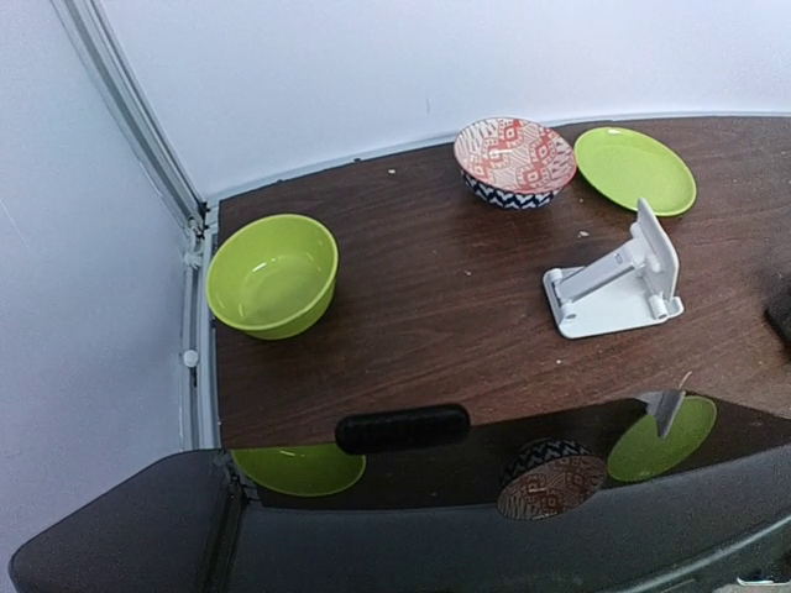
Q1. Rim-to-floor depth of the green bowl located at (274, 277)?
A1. 38 mm

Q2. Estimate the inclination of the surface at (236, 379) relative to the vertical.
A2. 90°

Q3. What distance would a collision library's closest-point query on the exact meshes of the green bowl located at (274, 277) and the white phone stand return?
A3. 169 mm

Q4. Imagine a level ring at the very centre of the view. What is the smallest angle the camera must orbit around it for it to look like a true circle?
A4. 33°

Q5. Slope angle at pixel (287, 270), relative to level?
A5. 13°

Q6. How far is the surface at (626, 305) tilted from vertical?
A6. 86°

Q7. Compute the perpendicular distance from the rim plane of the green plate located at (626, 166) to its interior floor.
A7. 13 mm

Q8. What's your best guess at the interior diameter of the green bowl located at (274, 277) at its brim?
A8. 106 mm

